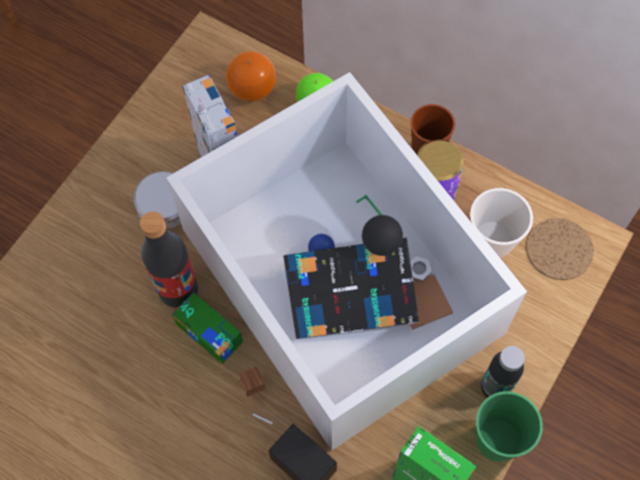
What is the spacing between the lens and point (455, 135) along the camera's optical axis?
2.19m

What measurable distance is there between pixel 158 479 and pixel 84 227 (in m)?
0.40

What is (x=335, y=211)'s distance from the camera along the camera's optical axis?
1.50 metres

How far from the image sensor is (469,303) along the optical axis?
4.732 feet

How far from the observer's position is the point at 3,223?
8.087ft

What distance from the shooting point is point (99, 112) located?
2.59 meters

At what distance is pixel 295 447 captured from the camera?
1.30 meters

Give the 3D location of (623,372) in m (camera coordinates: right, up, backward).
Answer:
(0.700, -0.306, -2.294)

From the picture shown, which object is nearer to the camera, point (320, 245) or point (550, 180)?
point (320, 245)

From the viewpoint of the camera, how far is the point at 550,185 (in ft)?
7.03

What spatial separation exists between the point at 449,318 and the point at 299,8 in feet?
4.94

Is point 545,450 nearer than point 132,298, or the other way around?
point 132,298

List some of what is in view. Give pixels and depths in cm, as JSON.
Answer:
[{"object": "ball", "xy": [382, 235], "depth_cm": 133.7}, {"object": "nut", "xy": [425, 265], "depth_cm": 144.3}]

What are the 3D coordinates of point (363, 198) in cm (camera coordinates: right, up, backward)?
(6.6, 6.3, -150.9)

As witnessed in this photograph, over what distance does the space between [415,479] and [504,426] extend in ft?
0.59

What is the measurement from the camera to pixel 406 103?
7.192ft

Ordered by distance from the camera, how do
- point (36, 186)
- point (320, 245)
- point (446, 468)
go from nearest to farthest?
point (446, 468)
point (320, 245)
point (36, 186)

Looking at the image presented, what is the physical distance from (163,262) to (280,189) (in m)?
0.28
